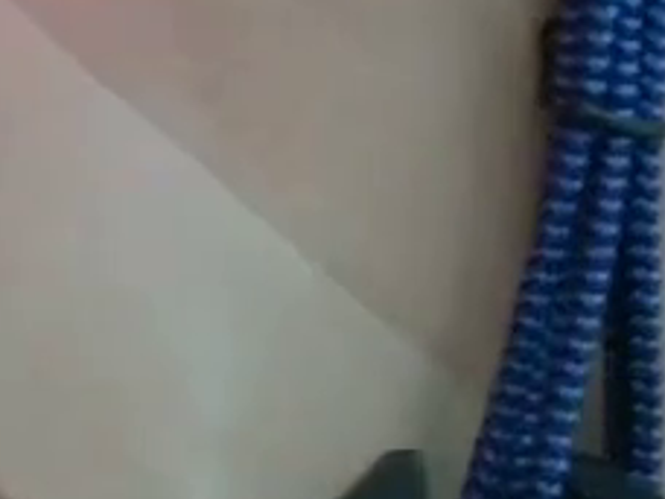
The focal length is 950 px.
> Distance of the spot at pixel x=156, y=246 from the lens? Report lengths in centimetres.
10.0 centimetres
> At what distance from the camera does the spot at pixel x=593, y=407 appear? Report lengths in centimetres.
9.6 centimetres
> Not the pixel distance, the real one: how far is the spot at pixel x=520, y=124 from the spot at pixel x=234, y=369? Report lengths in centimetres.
3.9 centimetres
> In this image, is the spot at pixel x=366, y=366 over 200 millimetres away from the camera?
Nope
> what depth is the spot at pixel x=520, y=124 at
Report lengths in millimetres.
97 millimetres
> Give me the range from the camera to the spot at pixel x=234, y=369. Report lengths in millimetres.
99 millimetres
